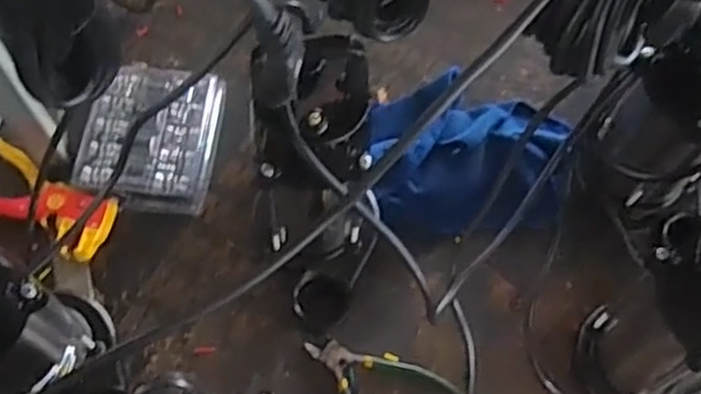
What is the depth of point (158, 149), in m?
0.774
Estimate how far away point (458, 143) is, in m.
0.729
